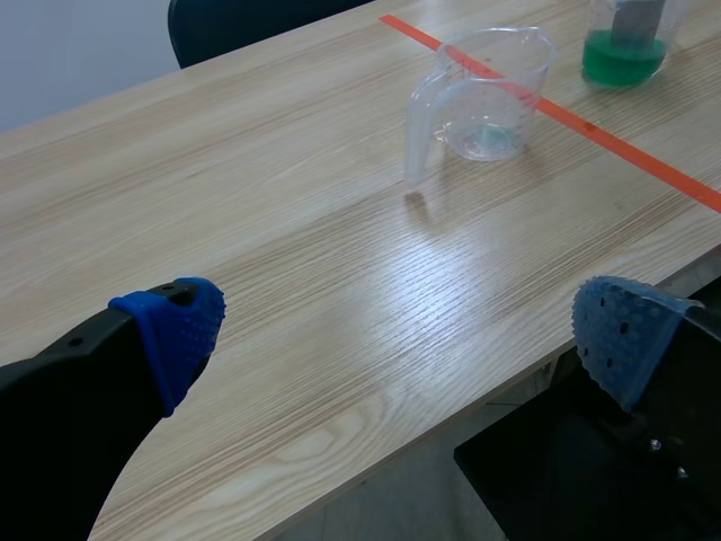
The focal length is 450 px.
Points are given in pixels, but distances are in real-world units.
distance from the spot at (227, 133) to the spot at (513, 258) is roughly 33.9 cm
In camera coordinates, the spot at (208, 480) has a depth of 25.5 cm.
Checking the spot at (227, 133) against the spot at (151, 495), the one with less depth is the spot at (151, 495).
Between the spot at (555, 517) and the spot at (513, 258), the one closer to the camera is the spot at (513, 258).
Relative to the camera, the spot at (561, 307) sits at a depth of 30.0 cm.
The segment joining the spot at (151, 495) and the spot at (555, 517) has a length of 37.5 cm.
